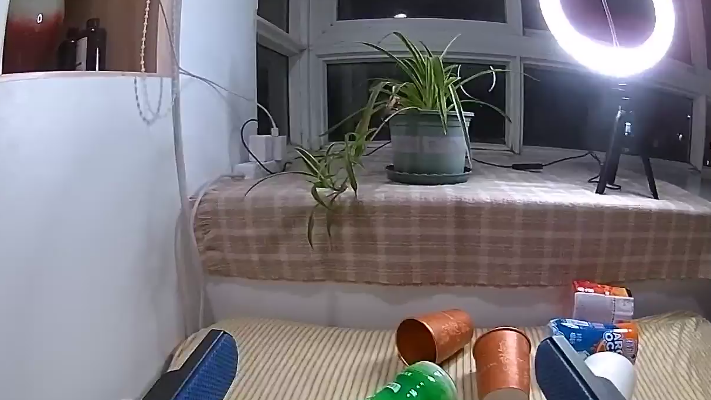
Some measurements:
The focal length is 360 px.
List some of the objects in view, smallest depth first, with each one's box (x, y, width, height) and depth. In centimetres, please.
blue snack package: [549, 318, 90, 45]; 36.8 cm
orange paper cup: [396, 309, 77, 56]; 39.1 cm
red and white box: [572, 280, 62, 44]; 42.1 cm
potted spider plant: [293, 32, 214, 215]; 53.5 cm

